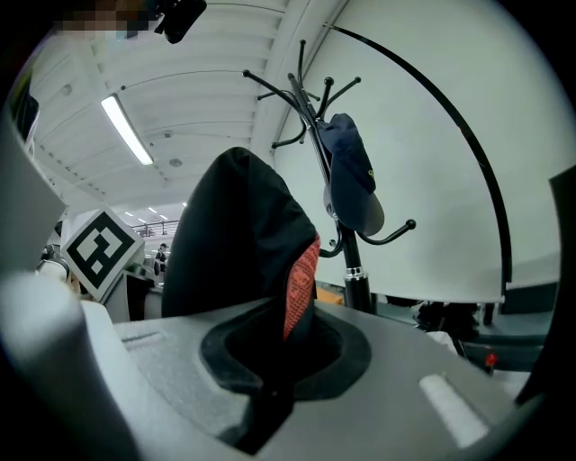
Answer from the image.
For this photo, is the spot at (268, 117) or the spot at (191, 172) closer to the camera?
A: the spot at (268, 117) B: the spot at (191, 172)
A

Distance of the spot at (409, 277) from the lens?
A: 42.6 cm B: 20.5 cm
A

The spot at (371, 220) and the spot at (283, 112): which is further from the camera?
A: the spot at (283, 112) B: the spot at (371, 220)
A

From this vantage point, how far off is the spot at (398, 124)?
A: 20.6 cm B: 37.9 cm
B

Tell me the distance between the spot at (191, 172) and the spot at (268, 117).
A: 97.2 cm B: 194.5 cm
B

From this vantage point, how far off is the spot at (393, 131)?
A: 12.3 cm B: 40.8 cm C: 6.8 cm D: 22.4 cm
B

